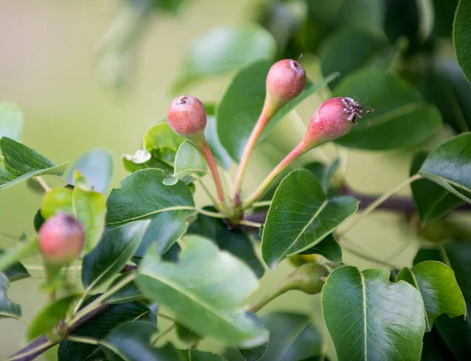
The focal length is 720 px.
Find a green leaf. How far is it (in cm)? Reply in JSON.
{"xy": [204, 292], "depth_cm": 23.5}
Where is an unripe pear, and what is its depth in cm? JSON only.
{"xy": [333, 120], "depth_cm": 27.6}
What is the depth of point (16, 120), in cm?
31.1
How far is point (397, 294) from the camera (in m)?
0.272
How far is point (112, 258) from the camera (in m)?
0.267
